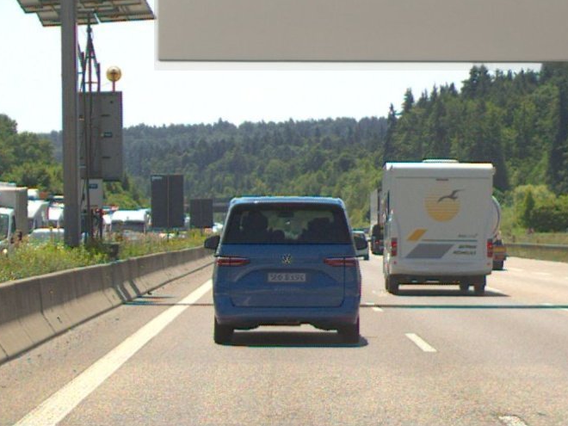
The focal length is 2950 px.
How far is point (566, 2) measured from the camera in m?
59.9

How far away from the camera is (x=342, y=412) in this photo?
22.6 metres

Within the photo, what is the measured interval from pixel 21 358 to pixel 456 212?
35.3 meters

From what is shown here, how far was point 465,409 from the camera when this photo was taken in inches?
912

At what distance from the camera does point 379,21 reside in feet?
197

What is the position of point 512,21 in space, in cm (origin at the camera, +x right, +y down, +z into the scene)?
(464, -387, 5991)

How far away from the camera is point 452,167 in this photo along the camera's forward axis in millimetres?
65011

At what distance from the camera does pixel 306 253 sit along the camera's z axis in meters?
35.6

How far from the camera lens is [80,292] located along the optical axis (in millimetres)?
41369

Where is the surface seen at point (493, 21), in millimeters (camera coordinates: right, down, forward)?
(4252, -3865, 59907)

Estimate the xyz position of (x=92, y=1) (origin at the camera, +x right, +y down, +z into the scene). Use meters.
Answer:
(-3.90, -4.30, 60.30)

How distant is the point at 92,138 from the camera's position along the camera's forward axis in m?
60.1

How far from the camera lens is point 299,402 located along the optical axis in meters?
23.7
